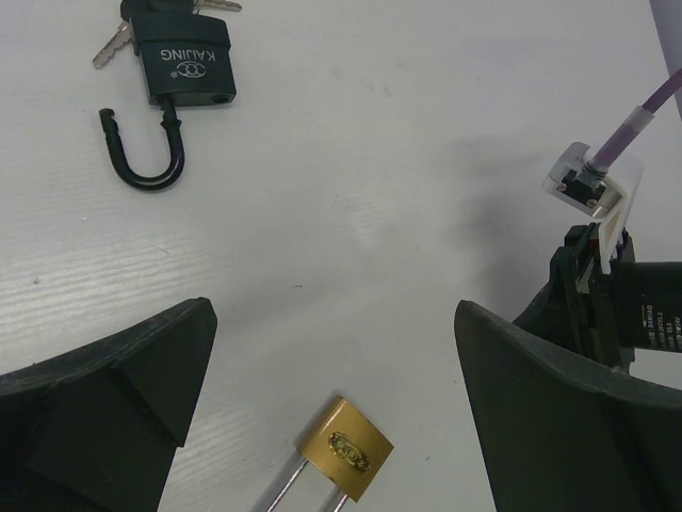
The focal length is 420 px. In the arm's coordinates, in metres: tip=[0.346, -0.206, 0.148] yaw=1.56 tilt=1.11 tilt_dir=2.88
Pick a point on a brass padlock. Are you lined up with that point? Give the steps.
Brass padlock: at (344, 445)
Going straight down, the gripper lands at: (245, 314)
Error right in the image ≈ 0.065 m
Error up in the image ≈ -0.085 m
Image right, in the arm's axes = (cos(yaw), sin(yaw)) = (cos(1.56), sin(1.56)) = (0.011, 1.000)
Image up, in the arm's axes = (-sin(yaw), cos(yaw)) = (-1.000, 0.011)
Move = error right × image right + error up × image up = 0.065 × (0.011, 1.000) + (-0.085) × (-1.000, 0.011) = (0.086, 0.064) m
Target = tip + move = (0.346, -0.206) + (0.086, 0.064) = (0.432, -0.142) m
Length of the move = √(0.086² + 0.064²) = 0.107 m
Lined up (within 0.02 m)? 0.107 ≥ 0.02, so no
